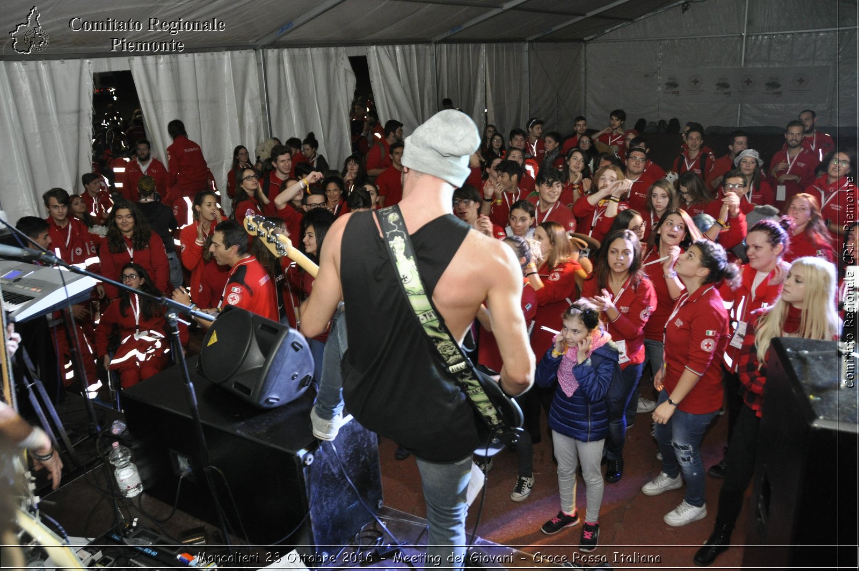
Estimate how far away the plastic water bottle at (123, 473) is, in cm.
302.3
